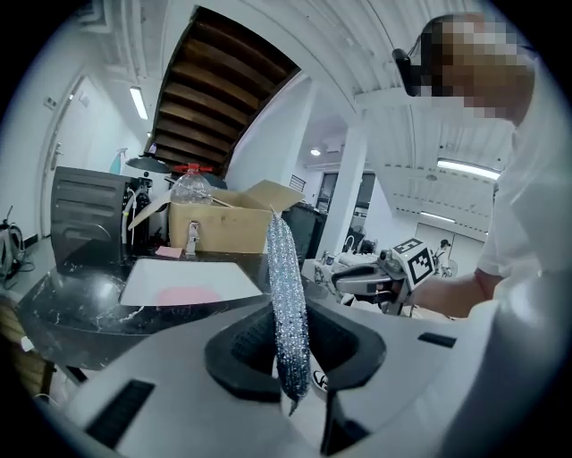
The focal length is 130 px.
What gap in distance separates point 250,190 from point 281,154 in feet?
1.49

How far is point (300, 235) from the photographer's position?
4.996 feet

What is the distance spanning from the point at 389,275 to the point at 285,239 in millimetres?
225

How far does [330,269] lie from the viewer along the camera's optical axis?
54.00 inches

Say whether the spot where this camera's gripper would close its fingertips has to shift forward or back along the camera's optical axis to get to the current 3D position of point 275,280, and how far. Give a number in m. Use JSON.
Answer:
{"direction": "back", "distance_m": 0.020}

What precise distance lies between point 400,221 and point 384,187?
2.02 meters

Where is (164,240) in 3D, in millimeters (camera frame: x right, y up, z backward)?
(-676, -50, -579)

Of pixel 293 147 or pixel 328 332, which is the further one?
pixel 293 147

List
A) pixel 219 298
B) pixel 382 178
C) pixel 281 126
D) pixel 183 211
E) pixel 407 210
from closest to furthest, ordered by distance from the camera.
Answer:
1. pixel 219 298
2. pixel 183 211
3. pixel 281 126
4. pixel 382 178
5. pixel 407 210

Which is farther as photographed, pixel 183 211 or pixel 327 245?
pixel 327 245

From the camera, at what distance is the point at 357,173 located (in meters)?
1.51

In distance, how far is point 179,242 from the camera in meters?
0.56

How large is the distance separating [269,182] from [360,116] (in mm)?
1615

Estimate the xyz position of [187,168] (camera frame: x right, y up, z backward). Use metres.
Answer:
(-0.602, 0.373, -0.650)

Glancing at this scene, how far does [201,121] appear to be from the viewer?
1.34 metres

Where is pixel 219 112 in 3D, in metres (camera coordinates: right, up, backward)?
(-0.894, 1.544, -1.296)

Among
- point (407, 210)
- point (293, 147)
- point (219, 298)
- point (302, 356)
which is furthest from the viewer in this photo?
point (407, 210)

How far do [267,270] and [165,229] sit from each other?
59.4 centimetres

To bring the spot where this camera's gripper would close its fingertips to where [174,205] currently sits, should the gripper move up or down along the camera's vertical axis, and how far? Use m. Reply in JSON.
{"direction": "up", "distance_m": 0.171}

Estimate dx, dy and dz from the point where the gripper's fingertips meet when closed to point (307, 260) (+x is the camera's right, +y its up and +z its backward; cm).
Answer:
(17.4, -22.4, -111.7)

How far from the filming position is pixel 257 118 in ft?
5.30

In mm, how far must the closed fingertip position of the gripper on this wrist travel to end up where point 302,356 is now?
50

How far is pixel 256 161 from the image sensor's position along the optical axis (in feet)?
5.01

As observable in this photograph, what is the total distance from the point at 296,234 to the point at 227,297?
1131 mm

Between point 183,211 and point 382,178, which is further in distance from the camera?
point 382,178

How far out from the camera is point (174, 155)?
1.70 meters

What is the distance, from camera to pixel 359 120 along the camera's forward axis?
138.6cm
